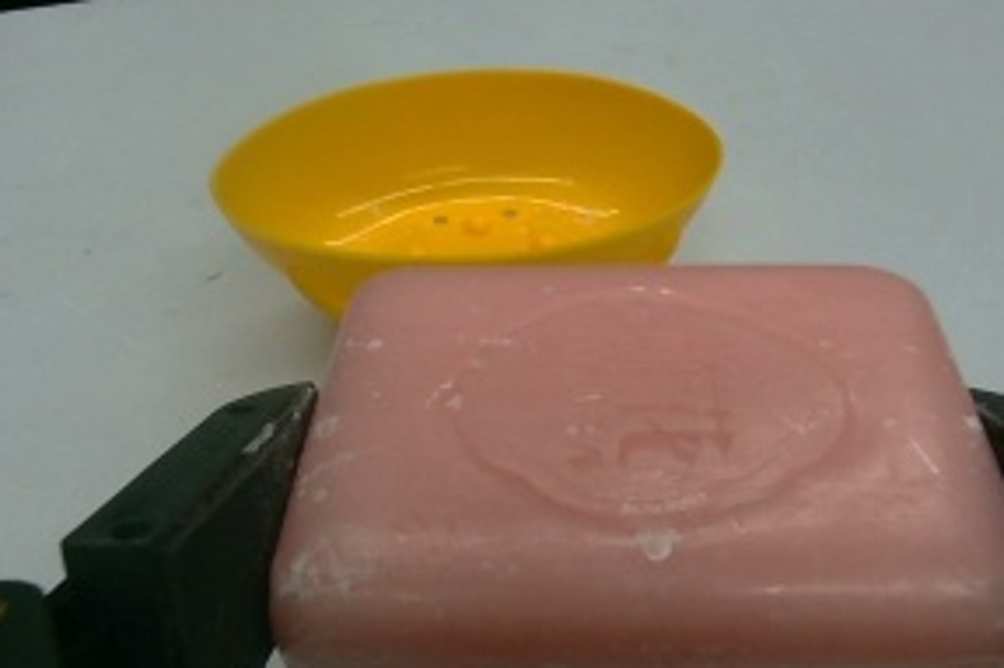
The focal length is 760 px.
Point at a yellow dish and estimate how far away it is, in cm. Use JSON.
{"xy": [484, 166], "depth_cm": 22.4}
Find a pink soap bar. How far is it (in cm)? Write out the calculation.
Position in the image: (648, 501)
Opposite edges: (299, 486), (1002, 486)
Apparent size = 1002 - 299 = 703 px
Real size ~ 7.2 cm
Distance from the camera = focal length * real size / apparent size = 760 * 7.2 / 703 = 7.8 cm
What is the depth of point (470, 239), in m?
0.220
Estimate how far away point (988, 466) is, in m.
0.078
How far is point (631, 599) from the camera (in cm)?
7.0
